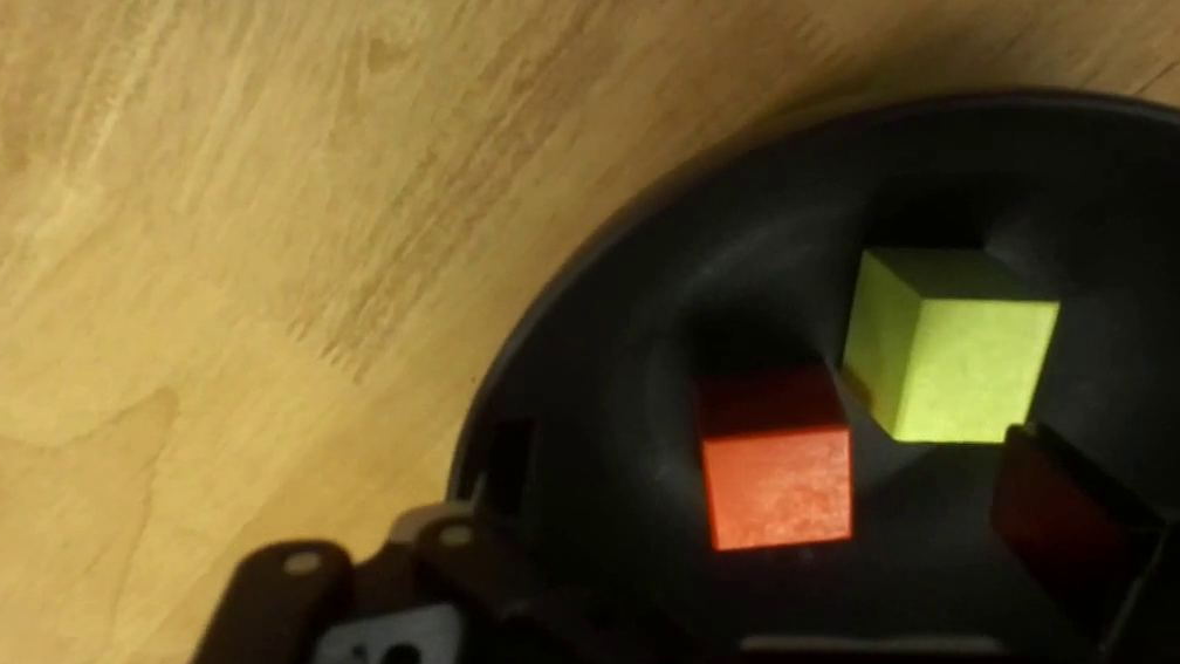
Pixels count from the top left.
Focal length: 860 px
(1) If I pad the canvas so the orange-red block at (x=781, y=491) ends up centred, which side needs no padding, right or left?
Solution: left
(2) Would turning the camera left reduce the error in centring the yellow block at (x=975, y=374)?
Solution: no
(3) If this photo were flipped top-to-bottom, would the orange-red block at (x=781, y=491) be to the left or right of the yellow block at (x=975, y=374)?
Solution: left
